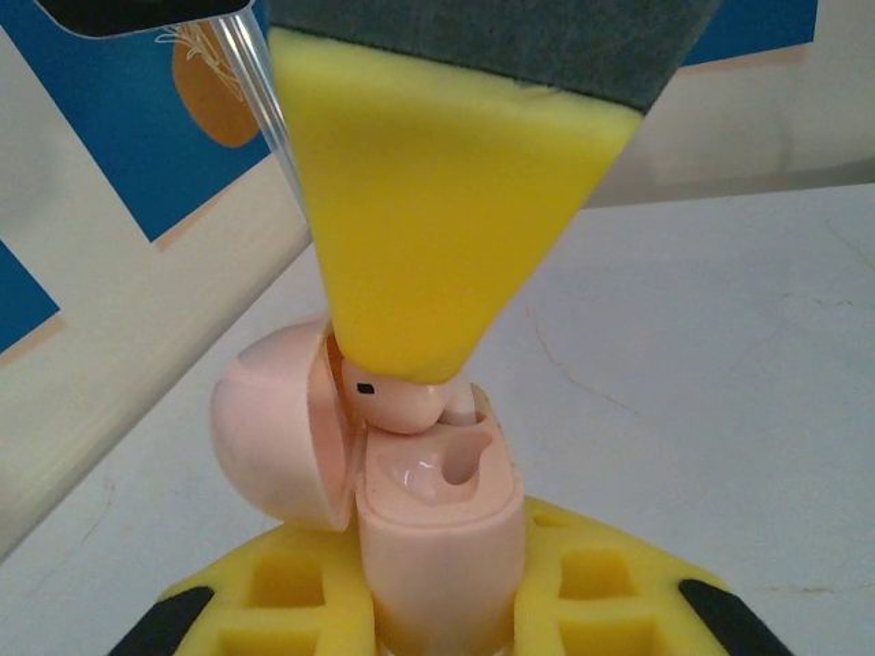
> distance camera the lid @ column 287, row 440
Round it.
6cm
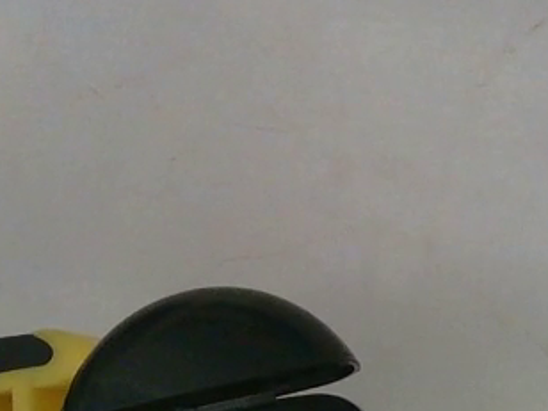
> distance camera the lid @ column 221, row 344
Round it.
10cm
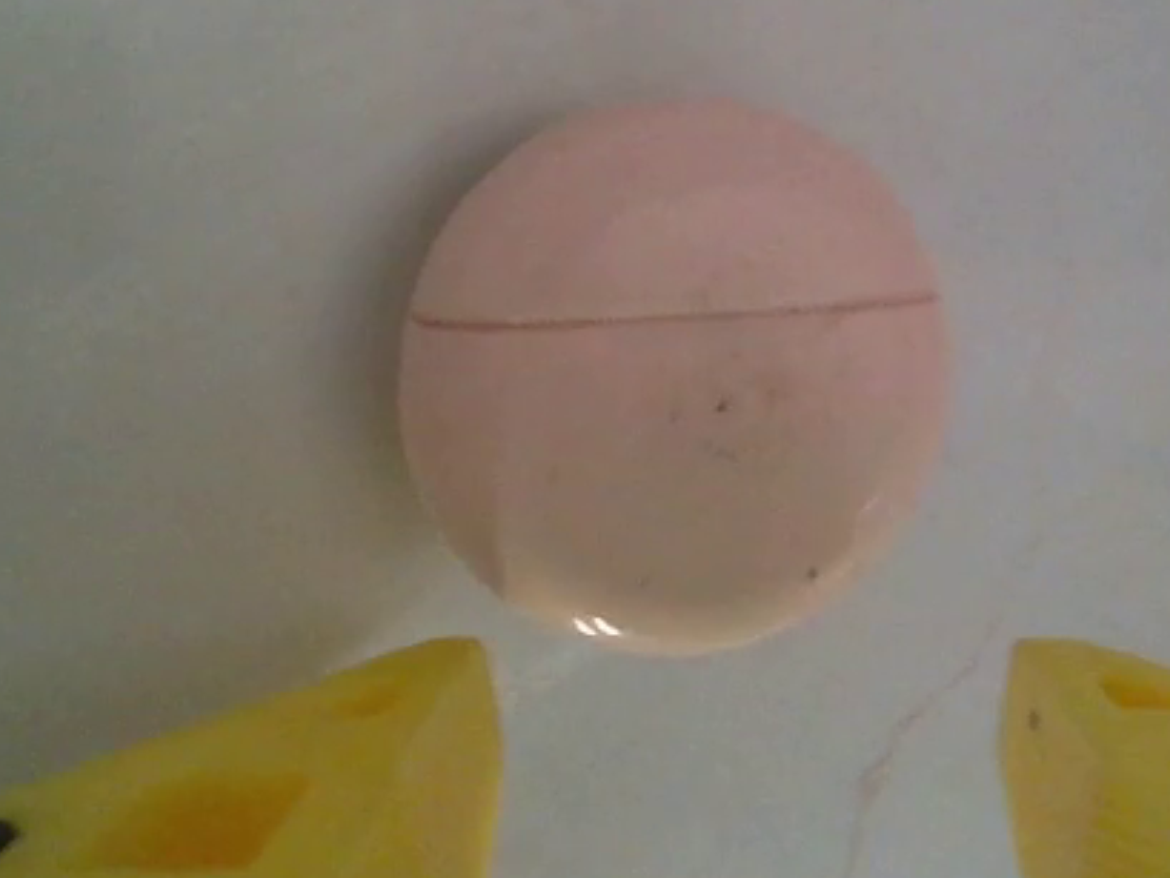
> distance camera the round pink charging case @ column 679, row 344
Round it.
9cm
